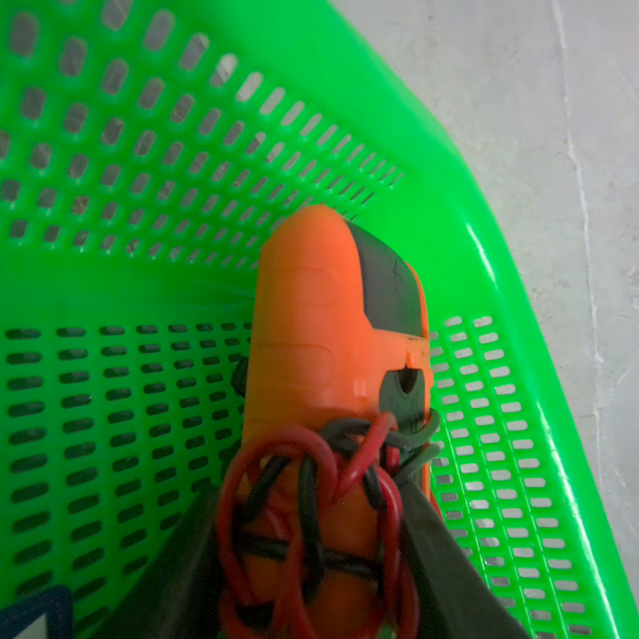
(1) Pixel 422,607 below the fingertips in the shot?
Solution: Yes.
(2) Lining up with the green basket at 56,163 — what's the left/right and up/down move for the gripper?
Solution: 5.7 centimetres to the left, then 7.8 centimetres up.
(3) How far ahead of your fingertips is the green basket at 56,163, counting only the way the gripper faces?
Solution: 2.3 centimetres.
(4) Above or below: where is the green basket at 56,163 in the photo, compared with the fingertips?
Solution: Above.
